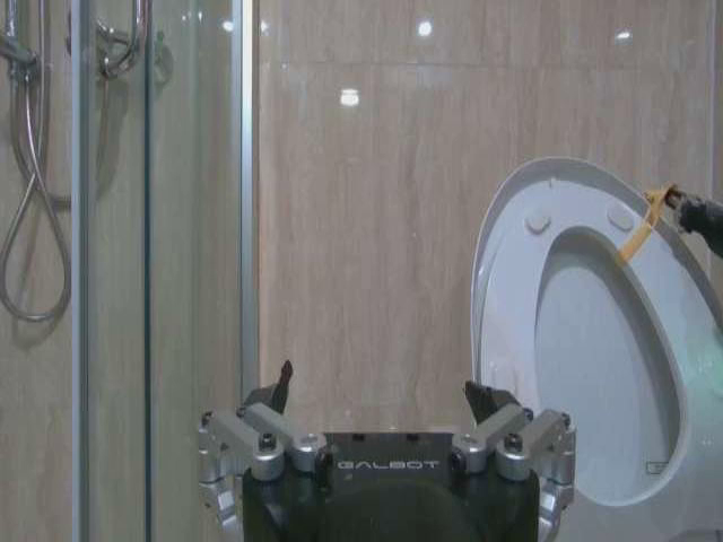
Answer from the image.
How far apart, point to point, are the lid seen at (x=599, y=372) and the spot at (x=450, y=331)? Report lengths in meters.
0.294 meters
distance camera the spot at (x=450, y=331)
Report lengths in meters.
0.794 meters
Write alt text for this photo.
A robot gripper in a bathroom, facing a raised toilet seat beside a glass shower enclosure.
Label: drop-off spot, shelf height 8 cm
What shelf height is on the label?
8 cm
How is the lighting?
The scene is evenly lit, with small bright reflections on the glossy wall.
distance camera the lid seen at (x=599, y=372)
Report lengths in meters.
0.561 meters
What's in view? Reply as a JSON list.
["toilet seat", "toilet lid", "shower hose", "glass shower panel", "tiled wall", "robot gripper", "yellow strip"]
